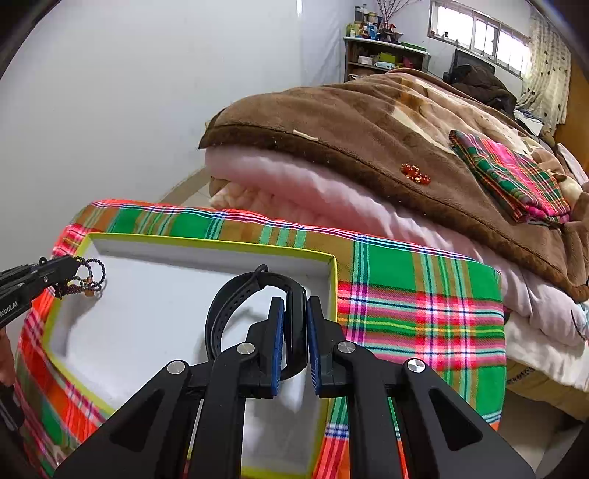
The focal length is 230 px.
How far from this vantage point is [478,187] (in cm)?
29.6

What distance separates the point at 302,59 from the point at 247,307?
1.615 m

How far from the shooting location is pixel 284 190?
31.2cm

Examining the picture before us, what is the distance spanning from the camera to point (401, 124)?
0.370 metres

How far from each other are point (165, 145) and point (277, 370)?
1.021 meters

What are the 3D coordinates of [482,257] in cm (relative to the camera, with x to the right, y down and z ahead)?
(26.3, 1.3, 23.3)

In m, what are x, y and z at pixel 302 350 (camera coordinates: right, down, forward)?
(0.004, 0.049, 0.100)

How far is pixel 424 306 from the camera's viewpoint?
0.158 m

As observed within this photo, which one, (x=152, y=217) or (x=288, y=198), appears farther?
(x=288, y=198)

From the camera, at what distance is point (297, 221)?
0.340 m

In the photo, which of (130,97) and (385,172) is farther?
(130,97)

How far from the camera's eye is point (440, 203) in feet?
0.853

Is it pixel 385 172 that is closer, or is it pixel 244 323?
pixel 244 323

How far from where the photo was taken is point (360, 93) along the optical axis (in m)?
0.405

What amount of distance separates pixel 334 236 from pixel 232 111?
0.316 meters

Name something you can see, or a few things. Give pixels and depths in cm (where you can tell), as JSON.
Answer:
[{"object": "black band", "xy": [236, 302]}, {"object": "box", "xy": [333, 275], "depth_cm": 14.6}]

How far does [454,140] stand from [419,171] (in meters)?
0.234

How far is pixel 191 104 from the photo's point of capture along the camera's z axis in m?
0.781
